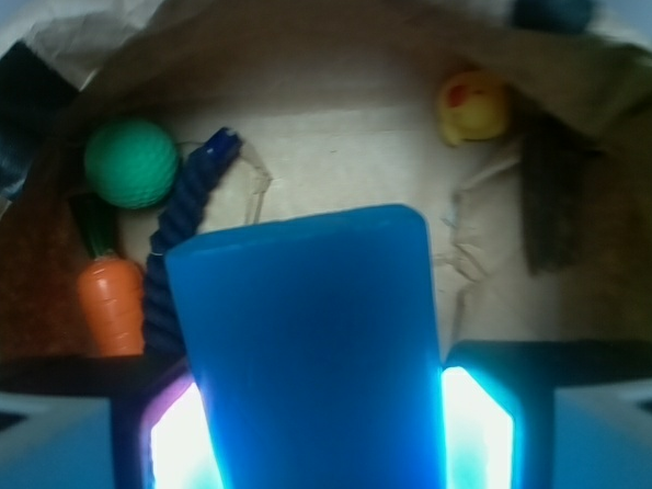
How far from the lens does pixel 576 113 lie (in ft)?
0.371

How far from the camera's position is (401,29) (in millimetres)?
149

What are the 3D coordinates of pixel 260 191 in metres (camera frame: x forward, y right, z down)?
(0.185, -0.034, -0.027)

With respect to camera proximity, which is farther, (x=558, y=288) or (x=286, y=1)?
(x=558, y=288)

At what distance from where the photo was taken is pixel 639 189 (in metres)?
0.100

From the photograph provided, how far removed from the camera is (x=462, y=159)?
0.602 feet

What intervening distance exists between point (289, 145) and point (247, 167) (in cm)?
2.5

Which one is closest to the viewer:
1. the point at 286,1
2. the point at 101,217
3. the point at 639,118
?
the point at 639,118

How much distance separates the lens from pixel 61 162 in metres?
0.160

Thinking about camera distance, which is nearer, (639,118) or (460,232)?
(639,118)

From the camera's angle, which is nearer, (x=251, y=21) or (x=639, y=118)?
(x=639, y=118)

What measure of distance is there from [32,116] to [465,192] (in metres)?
0.177

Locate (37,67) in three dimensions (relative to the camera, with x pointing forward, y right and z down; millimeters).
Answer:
(89, -79, -49)

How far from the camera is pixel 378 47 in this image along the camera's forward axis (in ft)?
0.536

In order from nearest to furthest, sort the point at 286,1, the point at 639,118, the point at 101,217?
the point at 639,118
the point at 286,1
the point at 101,217

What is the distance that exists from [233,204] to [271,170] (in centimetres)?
2.6

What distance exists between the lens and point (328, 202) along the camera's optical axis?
186 mm

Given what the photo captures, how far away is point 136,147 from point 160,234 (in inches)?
1.59

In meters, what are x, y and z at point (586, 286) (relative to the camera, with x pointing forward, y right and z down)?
(0.181, 0.134, 0.022)

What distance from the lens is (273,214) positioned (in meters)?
0.186

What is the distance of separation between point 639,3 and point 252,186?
0.763 ft

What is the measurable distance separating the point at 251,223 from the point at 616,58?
0.153 m

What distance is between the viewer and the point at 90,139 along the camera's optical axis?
5.83 inches
